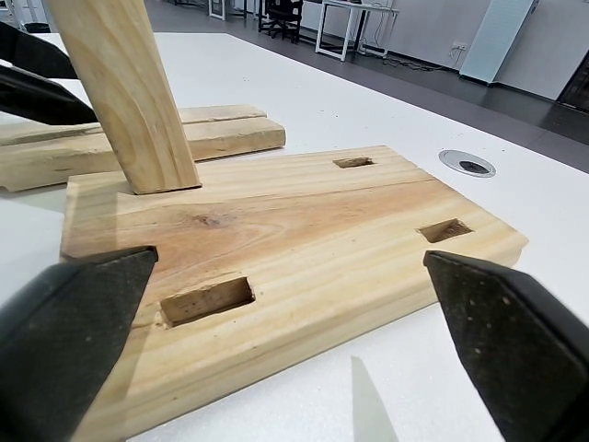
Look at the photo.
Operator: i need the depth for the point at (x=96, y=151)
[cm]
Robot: 19 cm.
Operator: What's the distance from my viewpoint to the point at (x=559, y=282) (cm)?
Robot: 18 cm.
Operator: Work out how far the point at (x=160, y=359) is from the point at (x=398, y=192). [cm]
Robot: 16 cm.
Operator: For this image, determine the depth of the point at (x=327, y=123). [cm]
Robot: 33 cm.
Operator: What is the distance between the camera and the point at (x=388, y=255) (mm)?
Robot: 139 mm.
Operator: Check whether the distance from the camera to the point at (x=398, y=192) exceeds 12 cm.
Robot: Yes.
